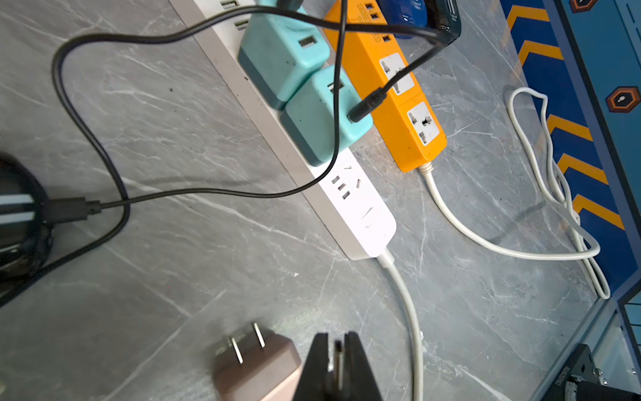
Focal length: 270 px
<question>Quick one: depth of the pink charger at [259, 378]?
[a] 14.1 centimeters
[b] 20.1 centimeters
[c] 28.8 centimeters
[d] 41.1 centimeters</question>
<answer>[a]</answer>
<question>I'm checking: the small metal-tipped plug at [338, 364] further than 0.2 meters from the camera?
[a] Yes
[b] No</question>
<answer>[b]</answer>
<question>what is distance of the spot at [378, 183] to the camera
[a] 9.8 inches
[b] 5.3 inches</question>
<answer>[a]</answer>
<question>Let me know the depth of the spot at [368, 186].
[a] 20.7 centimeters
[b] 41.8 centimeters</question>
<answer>[a]</answer>
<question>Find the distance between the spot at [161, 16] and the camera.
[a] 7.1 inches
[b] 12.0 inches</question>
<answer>[a]</answer>
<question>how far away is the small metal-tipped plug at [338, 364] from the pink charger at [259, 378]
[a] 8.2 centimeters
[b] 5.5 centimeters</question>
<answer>[a]</answer>
